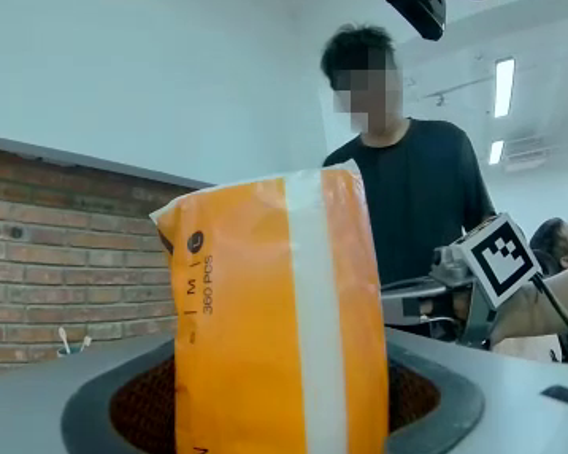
Please tell me the depth of the orange tissue pack at 278,389 as seen from the camera.
Along the camera's viewing axis, the orange tissue pack at 278,389 is 2.8 inches out.
depth from camera for point 245,332
Point 245,332 has a depth from the camera of 3.1 inches.
Give an estimate of the distance between point 97,157 and the orange tissue pack at 278,389.
From point 97,157 to the orange tissue pack at 278,389 it is 30.2 inches.
Please give distance of point 316,297 from point 245,332.
distance from point 316,297 to point 245,332 is roughly 1.1 inches
What's the distance to point 67,261 from the camera position?
In camera coordinates, point 67,261 has a depth of 22.7 inches.
Could you estimate how far point 354,242 is from the camera?
The estimated depth of point 354,242 from the camera is 3.4 inches.
Quick one: point 176,254 nearer the lens than point 427,100?
yes
